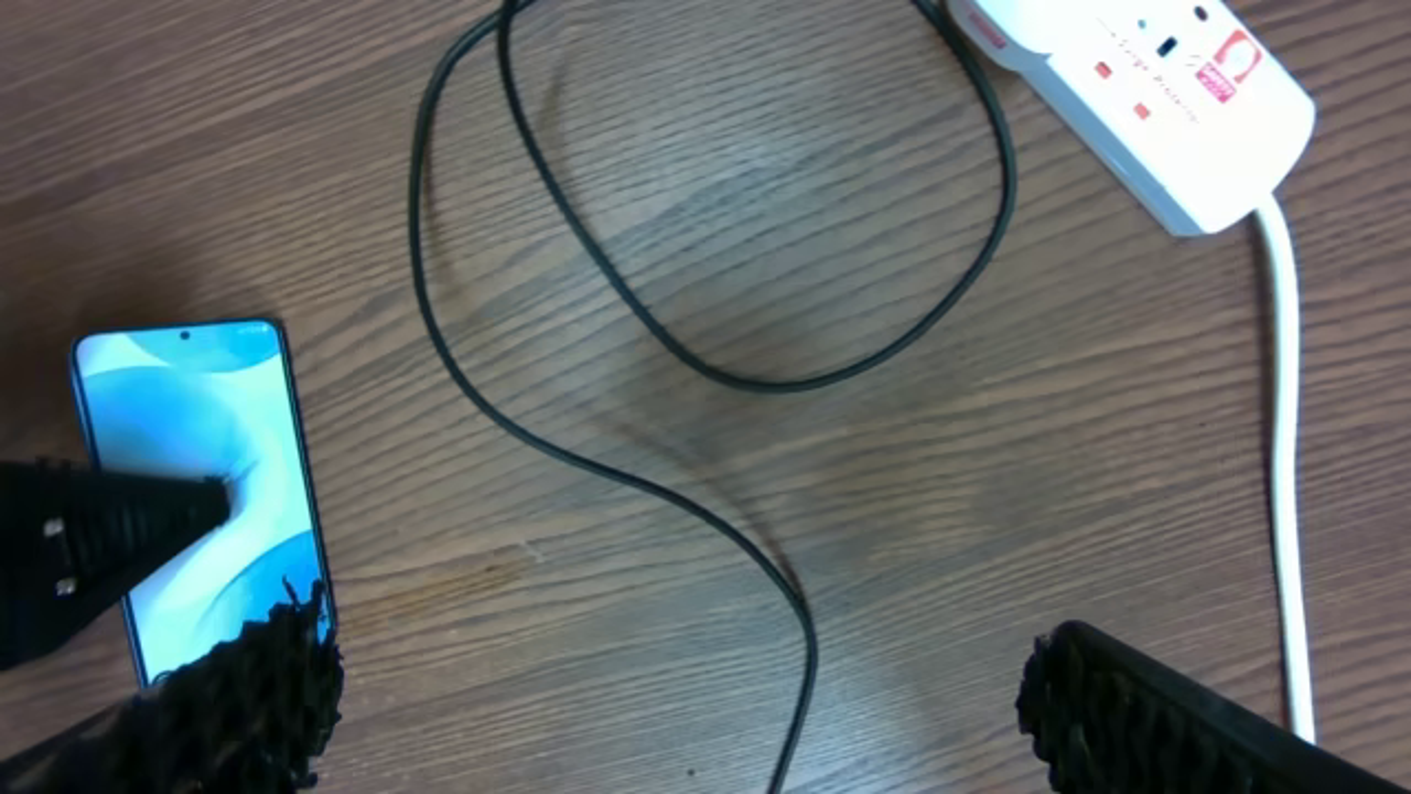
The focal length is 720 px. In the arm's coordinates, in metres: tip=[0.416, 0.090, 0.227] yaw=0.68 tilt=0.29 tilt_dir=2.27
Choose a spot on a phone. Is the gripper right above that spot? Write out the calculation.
Phone: pixel (184, 387)
Where the gripper would land: (704, 400)
Error right in the picture: about -0.238 m
Error up in the picture: about 0.003 m
Picture right, in the arm's axes = (cos(yaw), sin(yaw)) = (cos(0.68), sin(0.68)) = (0.778, 0.629)
Picture up, in the arm's axes = (-sin(yaw), cos(yaw)) = (-0.629, 0.778)
Move = error right * picture right + error up * picture up = -0.238 * (0.778, 0.629) + 0.003 * (-0.629, 0.778) = (-0.187, -0.147) m
Goal = tip + move = (0.416, 0.090) + (-0.187, -0.147) = (0.229, -0.057) m
Length of the move = sqrt((-0.187)^2 + (-0.147)^2) = 0.238 m
Lined up (within 0.02 m)? 0.238 >= 0.02, so no
